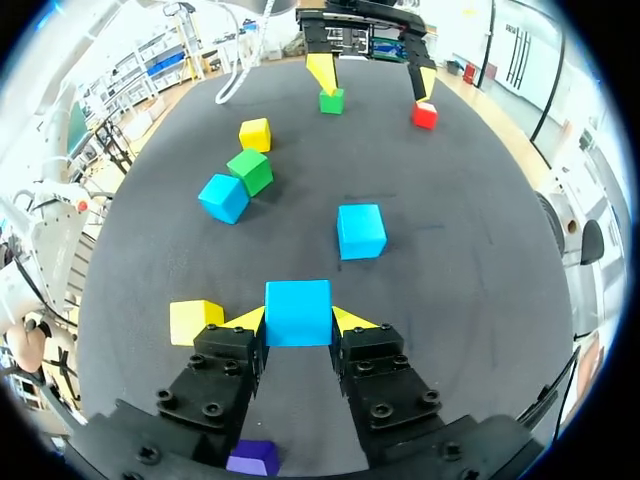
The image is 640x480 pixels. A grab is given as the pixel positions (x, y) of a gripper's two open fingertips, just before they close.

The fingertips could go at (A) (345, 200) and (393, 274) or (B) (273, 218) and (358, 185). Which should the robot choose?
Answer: A

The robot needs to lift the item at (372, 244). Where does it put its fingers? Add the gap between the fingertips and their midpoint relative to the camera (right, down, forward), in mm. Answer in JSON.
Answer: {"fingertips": [[324, 240], [388, 235]], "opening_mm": 52, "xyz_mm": [40, 4, 160]}

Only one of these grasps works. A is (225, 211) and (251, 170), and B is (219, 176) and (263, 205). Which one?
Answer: B

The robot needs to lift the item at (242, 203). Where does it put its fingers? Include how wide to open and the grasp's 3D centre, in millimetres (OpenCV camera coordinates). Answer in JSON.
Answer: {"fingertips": [[205, 222], [273, 164]], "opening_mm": 89, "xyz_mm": [-63, -39, 193]}

